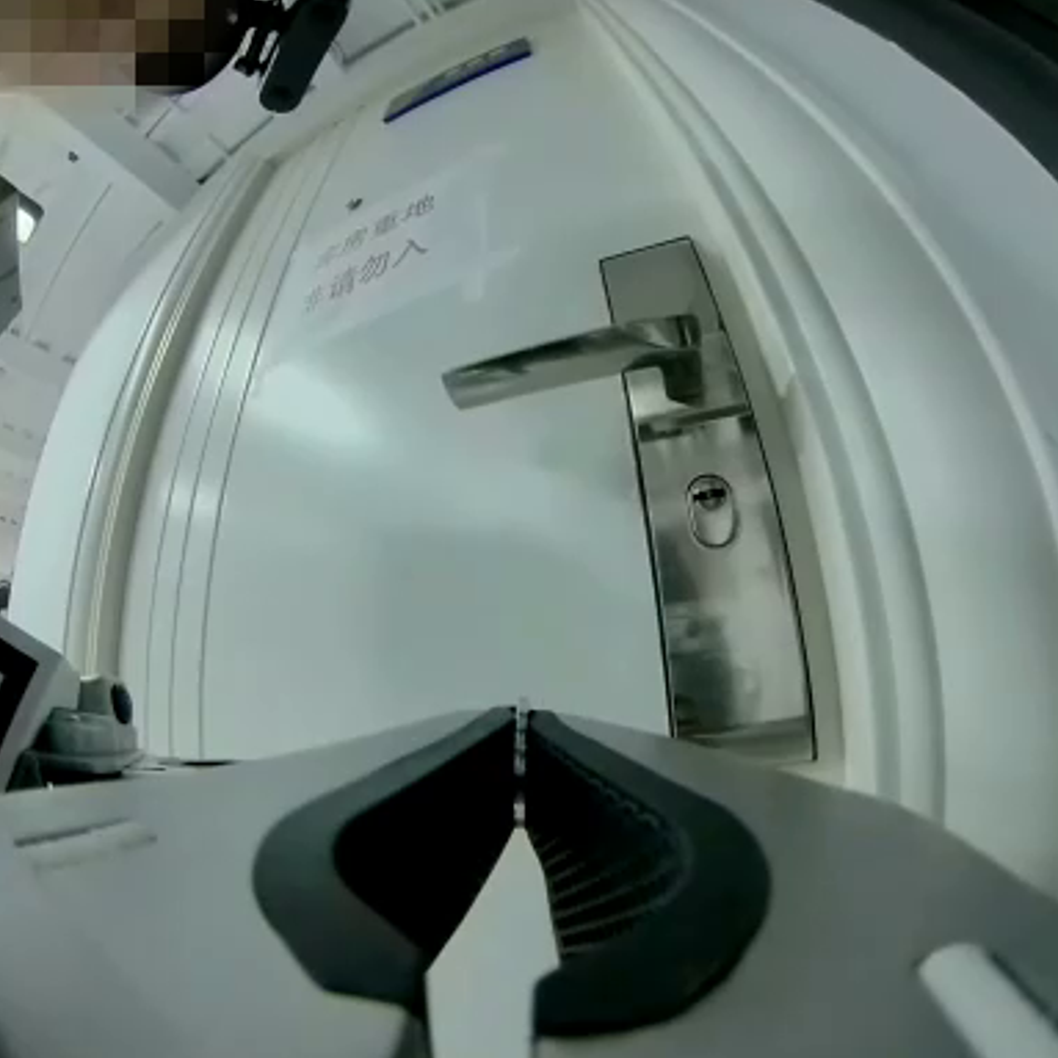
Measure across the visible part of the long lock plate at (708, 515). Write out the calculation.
Real size: about 6.6 cm
Opposite edges: (644, 514), (775, 493)
Size in pixels = sqrt((775 - 644)^2 + (514 - 493)^2) = 133 px
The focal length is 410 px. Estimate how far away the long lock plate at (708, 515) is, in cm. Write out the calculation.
Distance from the camera = focal length * real size / size in pixels = 410 * 6.6 / 133 = 20.3 cm
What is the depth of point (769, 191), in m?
0.202
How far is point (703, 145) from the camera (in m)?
0.239
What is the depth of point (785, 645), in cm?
17.1
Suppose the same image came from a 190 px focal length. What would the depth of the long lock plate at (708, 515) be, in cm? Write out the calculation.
Distance from the camera = focal length * real size / size in pixels = 190 * 6.6 / 133 = 9.4 cm
